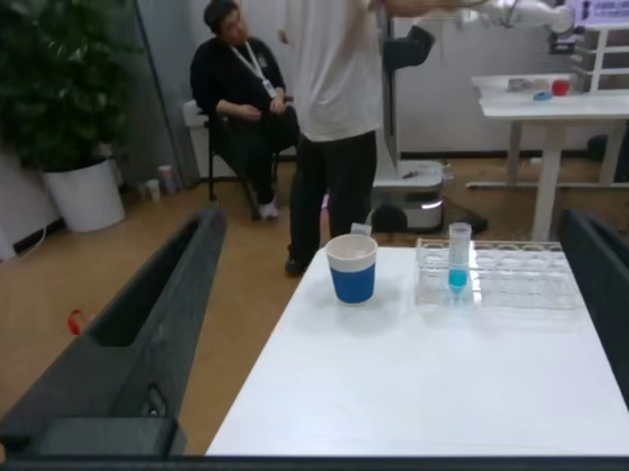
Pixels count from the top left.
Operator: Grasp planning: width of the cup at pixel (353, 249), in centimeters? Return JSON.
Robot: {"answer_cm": 6.5}
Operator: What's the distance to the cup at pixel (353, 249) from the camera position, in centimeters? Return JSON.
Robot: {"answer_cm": 65.1}
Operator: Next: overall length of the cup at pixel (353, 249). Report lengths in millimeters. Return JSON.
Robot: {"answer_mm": 106}
